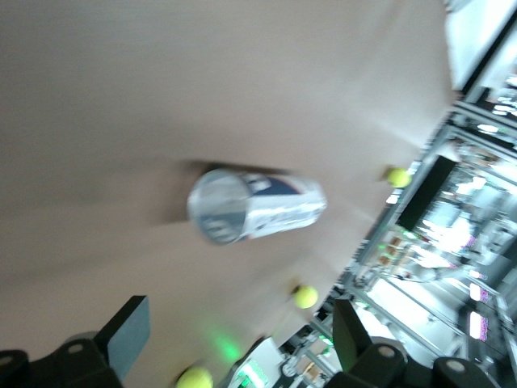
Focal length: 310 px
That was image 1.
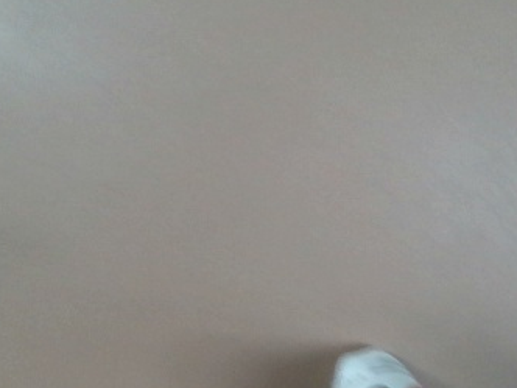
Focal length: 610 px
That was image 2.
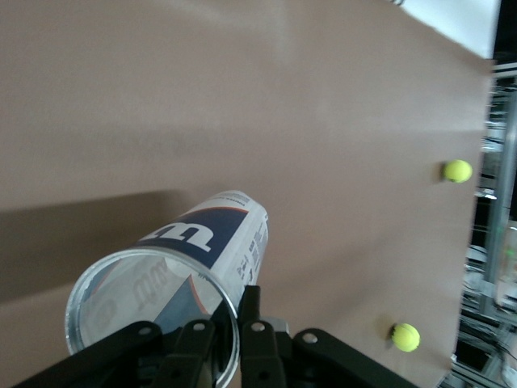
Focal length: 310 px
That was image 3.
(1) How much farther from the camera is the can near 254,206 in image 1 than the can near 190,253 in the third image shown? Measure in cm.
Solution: 16.7 centimetres
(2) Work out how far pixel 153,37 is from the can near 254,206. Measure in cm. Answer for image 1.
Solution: about 16.2 centimetres
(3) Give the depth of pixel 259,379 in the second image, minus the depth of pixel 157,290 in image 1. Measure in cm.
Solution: 20.9 centimetres
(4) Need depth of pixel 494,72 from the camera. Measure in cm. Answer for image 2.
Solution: about 57.7 centimetres
